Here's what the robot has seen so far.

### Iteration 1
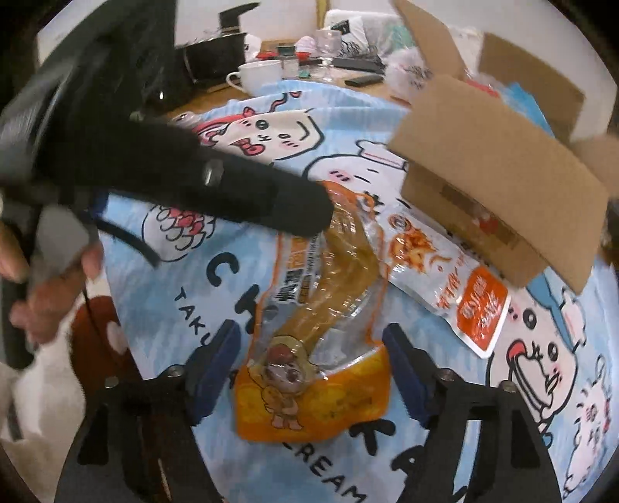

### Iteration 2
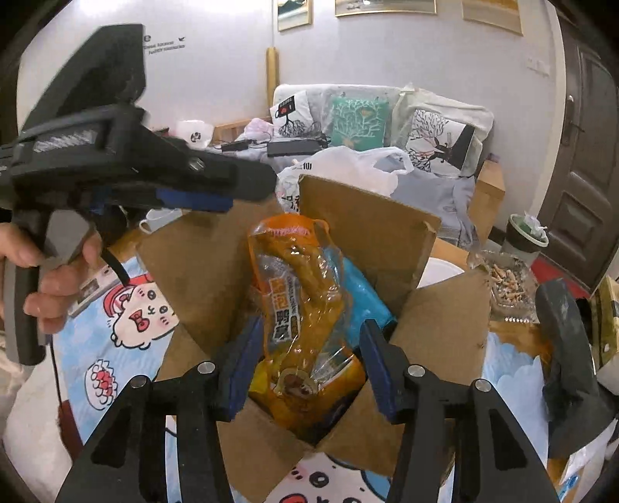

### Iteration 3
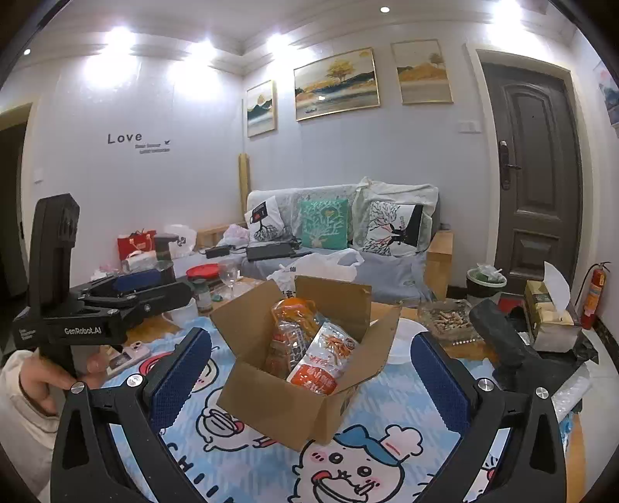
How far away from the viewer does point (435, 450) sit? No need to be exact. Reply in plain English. Somewhere near 9 in.
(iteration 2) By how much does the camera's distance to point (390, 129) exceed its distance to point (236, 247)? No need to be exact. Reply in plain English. About 43 in further away.
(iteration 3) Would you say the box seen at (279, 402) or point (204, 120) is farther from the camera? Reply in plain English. It's point (204, 120).
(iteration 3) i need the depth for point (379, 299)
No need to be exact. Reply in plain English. I'd estimate 43 in.
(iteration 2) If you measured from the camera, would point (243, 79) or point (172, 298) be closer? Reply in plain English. Point (172, 298) is closer to the camera.
